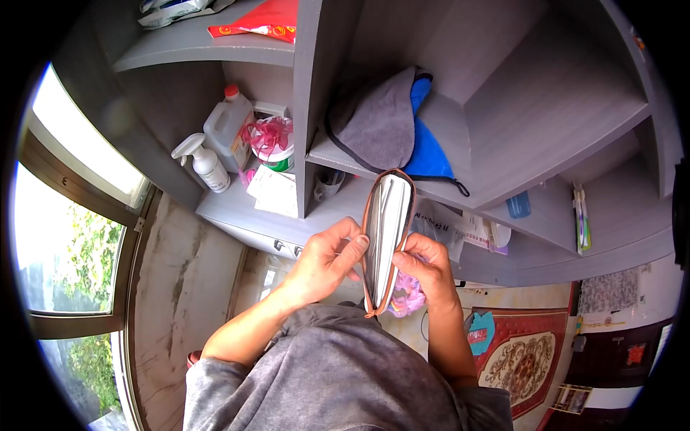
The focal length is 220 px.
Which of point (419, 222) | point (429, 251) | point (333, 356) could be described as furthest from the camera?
point (419, 222)

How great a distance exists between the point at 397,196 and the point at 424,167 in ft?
0.218

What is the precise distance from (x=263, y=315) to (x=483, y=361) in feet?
5.953

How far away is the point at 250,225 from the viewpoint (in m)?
0.559

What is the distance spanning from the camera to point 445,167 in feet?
1.017

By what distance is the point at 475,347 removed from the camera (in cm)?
88.8

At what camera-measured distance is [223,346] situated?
233 mm

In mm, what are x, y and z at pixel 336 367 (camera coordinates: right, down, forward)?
(-20, 185, 218)

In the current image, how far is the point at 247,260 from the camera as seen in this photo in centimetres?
117.6

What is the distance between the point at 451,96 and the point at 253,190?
542 mm

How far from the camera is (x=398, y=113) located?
0.266 meters

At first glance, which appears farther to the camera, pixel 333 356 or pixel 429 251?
pixel 429 251

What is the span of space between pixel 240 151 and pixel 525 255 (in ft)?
3.588

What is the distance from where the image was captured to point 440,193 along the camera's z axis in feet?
1.039

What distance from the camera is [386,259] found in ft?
0.951

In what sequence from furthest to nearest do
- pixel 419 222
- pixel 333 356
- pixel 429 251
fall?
pixel 419 222, pixel 429 251, pixel 333 356

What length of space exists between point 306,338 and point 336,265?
0.123m

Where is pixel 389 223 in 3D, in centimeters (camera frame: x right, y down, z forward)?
(4.9, 1.3, 29.3)

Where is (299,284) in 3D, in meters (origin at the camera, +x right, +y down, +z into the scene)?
(-0.060, 0.079, 0.232)

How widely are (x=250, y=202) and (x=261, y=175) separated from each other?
0.267ft

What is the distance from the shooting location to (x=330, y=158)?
0.290m

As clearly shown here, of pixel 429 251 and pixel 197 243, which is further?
pixel 197 243
